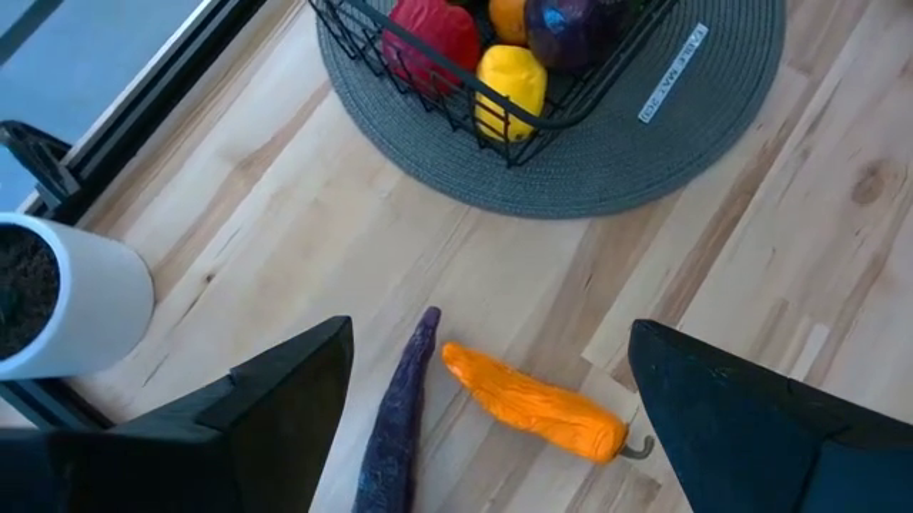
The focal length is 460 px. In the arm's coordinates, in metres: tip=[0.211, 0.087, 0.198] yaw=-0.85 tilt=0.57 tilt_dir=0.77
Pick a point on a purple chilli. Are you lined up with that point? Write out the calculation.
Purple chilli: pixel (400, 428)
Spot straight below the gripper: (486, 357)
Gap right in the picture ≈ -0.053 m
Gap up in the picture ≈ -0.044 m
Picture right, in the arm's axes = (cos(yaw), sin(yaw)) = (cos(-0.85), sin(-0.85)) = (0.660, -0.751)
Picture up, in the arm's axes = (-sin(yaw), cos(yaw)) = (0.751, 0.660)
Move = gap right × picture right + gap up × picture up = -0.053 × (0.660, -0.751) + (-0.044) × (0.751, 0.660) = (-0.068, 0.011) m
Target = tip + move = (0.211, 0.087) + (-0.068, 0.011) = (0.143, 0.098) m
Length of the move = √((-0.068)² + 0.011²) = 0.069 m
Lined up (within 0.02 m)? 0.069 ≥ 0.02, so no
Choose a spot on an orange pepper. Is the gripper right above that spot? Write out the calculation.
Orange pepper: pixel (535, 406)
Spot straight below the gripper: (486, 357)
Gap right in the picture ≈ 0.030 m
Gap up in the picture ≈ -0.031 m
Picture right, in the arm's axes = (cos(yaw), sin(yaw)) = (cos(-0.85), sin(-0.85)) = (0.660, -0.751)
Picture up, in the arm's axes = (-sin(yaw), cos(yaw)) = (0.751, 0.660)
Move = gap right × picture right + gap up × picture up = 0.030 × (0.660, -0.751) + (-0.031) × (0.751, 0.660) = (-0.003, -0.043) m
Target = tip + move = (0.211, 0.087) + (-0.003, -0.043) = (0.208, 0.044) m
Length of the move = √((-0.003)² + (-0.043)²) = 0.043 m
Lined up (within 0.02 m)? 0.043 ≥ 0.02, so no
